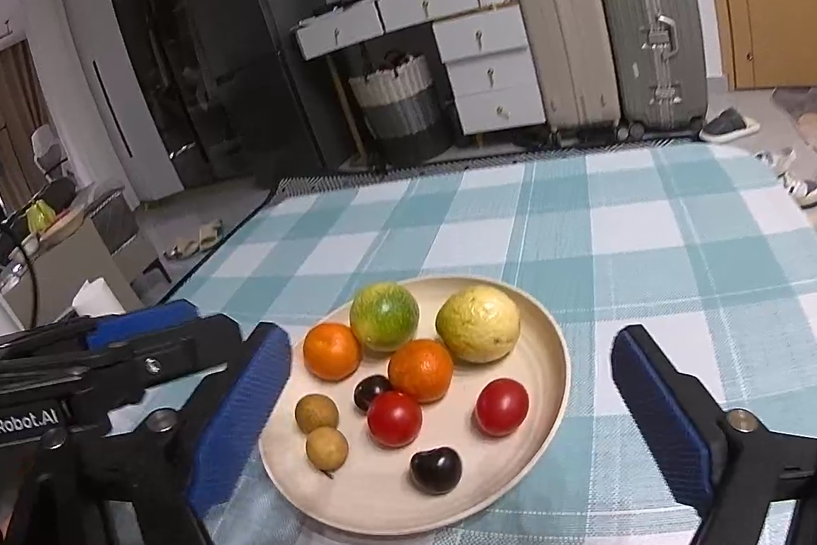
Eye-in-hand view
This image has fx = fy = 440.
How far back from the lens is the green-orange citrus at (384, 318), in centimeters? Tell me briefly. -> The green-orange citrus at (384, 318) is at a depth of 28.6cm.
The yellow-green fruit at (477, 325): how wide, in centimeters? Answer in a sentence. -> To grasp the yellow-green fruit at (477, 325), the gripper must open about 5.1cm.
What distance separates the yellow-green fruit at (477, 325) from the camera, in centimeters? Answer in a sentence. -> From the viewpoint of this photo, the yellow-green fruit at (477, 325) is 25.6cm away.
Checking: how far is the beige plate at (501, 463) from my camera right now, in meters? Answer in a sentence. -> The camera is separated from the beige plate at (501, 463) by 0.206m.
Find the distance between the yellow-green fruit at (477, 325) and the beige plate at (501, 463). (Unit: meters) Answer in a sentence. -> A string stretched from the yellow-green fruit at (477, 325) to the beige plate at (501, 463) would measure 0.085m.
